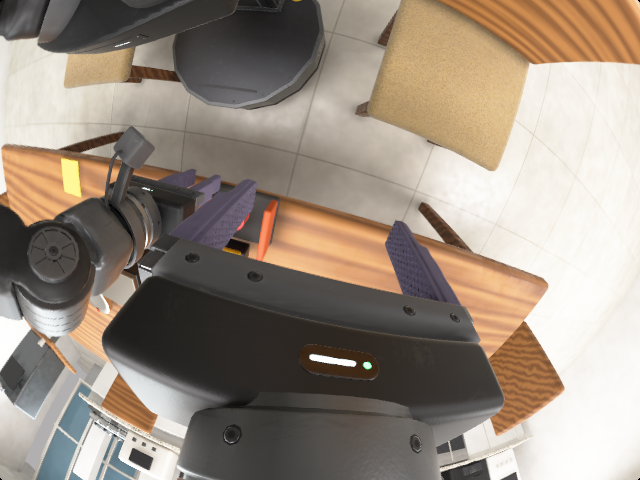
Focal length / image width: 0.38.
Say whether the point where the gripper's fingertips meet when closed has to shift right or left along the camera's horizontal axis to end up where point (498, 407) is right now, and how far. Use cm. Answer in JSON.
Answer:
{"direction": "right", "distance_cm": 4.8}

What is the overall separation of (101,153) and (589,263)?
4.161 metres

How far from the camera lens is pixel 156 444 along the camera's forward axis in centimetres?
164.9

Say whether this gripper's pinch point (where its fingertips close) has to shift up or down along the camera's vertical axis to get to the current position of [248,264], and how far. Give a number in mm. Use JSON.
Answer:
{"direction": "down", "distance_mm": 28}

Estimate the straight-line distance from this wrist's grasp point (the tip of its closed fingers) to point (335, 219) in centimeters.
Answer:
20.1

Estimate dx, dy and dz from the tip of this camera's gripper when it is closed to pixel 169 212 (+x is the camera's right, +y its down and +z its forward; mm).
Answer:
(-144, -5, 8)

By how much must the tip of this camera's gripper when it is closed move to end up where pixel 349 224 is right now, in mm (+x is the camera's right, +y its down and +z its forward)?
(44, -5, 201)

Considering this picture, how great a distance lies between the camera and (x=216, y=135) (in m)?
1.010

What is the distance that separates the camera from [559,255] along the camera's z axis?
1.250 metres

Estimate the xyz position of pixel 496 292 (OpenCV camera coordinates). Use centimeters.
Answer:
(41.2, 12.3, 44.6)

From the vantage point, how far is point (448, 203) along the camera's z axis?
113.0 cm

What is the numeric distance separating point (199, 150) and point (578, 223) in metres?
2.677

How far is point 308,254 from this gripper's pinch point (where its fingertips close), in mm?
232

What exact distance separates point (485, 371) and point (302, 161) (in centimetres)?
110.0

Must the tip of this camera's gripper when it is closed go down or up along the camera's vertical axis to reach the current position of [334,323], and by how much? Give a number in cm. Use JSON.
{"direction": "down", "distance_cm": 4.3}

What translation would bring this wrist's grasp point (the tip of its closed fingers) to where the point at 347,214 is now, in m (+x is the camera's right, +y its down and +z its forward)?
(0.044, -0.023, 0.221)

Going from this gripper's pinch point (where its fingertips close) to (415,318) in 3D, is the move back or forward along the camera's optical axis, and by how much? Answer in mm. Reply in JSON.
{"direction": "back", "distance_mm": 114}

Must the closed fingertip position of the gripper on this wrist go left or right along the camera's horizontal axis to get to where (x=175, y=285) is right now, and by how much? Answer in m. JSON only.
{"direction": "left", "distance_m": 0.041}

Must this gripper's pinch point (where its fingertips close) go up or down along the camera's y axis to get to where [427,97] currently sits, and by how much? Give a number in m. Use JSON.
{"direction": "up", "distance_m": 0.336}

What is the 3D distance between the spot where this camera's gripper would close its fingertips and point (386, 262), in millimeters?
263
